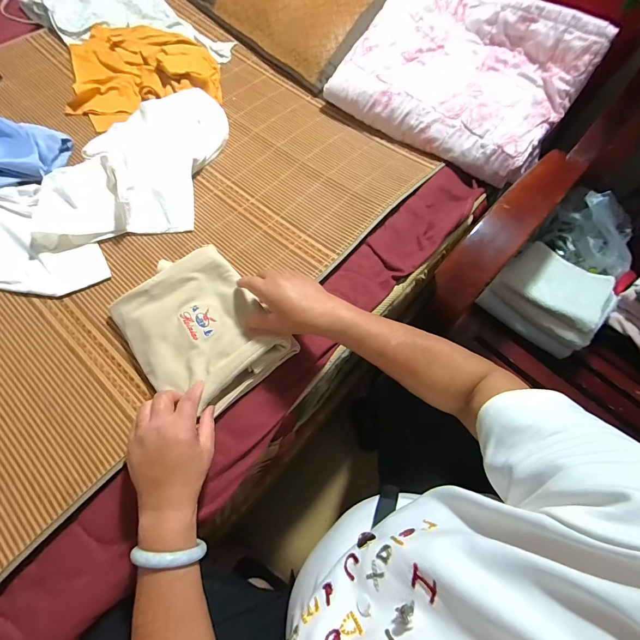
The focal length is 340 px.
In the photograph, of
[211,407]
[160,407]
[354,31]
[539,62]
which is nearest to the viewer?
[160,407]

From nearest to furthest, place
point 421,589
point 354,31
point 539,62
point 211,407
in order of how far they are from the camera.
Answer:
point 421,589 → point 211,407 → point 539,62 → point 354,31

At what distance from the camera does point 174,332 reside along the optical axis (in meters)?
0.489

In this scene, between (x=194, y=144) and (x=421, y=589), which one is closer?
(x=421, y=589)

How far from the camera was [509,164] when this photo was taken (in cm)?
64.0

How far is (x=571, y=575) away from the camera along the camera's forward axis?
19.5cm

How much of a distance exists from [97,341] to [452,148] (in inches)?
28.51

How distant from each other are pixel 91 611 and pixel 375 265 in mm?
587

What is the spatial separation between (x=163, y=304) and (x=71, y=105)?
0.600 m

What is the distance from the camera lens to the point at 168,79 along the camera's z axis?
2.556ft

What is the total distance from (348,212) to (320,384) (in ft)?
1.044

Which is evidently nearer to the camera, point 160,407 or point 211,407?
point 160,407

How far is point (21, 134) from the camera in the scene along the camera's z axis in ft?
2.265

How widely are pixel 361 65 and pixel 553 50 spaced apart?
0.367 meters

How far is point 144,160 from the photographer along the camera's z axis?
60.6 cm

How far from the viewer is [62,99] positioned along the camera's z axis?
773 millimetres

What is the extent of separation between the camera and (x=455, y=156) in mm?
669

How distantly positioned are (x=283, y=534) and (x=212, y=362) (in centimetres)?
57.6

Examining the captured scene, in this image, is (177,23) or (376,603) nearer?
(376,603)

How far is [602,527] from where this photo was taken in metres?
0.197

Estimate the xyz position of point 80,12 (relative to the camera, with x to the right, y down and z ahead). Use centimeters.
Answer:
(-60.2, -77.4, 84.5)

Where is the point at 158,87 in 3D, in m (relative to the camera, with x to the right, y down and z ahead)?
(-0.370, -0.534, 0.772)

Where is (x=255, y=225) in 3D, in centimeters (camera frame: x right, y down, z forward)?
(-12.1, -17.8, 63.2)
